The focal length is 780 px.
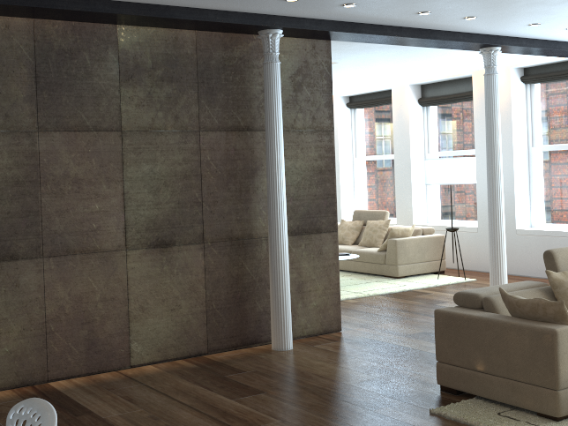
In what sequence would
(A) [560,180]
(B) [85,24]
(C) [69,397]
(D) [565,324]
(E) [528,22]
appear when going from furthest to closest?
(A) [560,180]
(E) [528,22]
(B) [85,24]
(C) [69,397]
(D) [565,324]

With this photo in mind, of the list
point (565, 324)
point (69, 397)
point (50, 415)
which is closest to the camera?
point (50, 415)

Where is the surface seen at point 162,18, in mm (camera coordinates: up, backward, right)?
(1582, -6268, -987)

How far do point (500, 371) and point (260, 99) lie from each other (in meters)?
3.34

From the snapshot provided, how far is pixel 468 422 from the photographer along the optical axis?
4974 mm

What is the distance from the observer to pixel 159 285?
6726 mm

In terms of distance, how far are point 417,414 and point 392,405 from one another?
26 cm

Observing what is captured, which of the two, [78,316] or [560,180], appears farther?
[560,180]

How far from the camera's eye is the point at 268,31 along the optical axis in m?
6.97

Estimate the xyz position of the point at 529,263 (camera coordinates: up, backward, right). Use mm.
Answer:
(-703, -11379, 3460)

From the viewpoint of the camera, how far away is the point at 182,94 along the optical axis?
6.81 m

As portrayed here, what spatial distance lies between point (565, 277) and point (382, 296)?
13.9ft

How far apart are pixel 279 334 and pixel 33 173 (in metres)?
2.62

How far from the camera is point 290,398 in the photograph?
5.63 m

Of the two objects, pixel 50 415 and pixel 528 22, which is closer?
pixel 50 415

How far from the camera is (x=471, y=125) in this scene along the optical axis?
41.1ft

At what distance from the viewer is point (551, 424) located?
16.1 ft

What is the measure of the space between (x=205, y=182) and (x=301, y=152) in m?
1.10

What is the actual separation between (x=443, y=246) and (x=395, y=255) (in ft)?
3.10

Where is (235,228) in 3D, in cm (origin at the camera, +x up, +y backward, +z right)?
(-14, -716, -45)

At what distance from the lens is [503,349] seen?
5.23 meters

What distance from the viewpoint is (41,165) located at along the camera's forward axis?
20.0 ft
